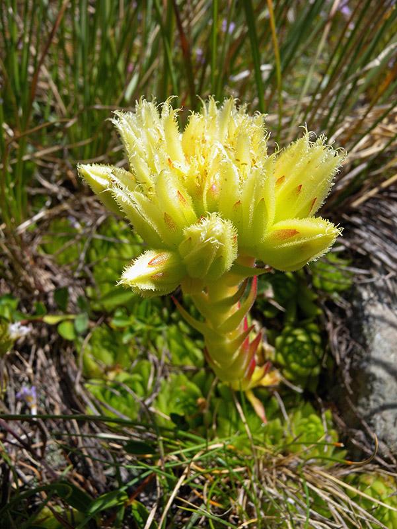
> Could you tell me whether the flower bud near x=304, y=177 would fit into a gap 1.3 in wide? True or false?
true
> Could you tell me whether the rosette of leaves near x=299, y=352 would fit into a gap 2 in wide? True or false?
true
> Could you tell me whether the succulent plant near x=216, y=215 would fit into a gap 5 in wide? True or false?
true
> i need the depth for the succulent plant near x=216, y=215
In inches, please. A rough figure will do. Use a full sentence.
The camera is separated from the succulent plant near x=216, y=215 by 8 in.
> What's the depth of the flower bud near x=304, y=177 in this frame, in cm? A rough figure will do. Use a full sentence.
The distance from the camera to the flower bud near x=304, y=177 is 20 cm.
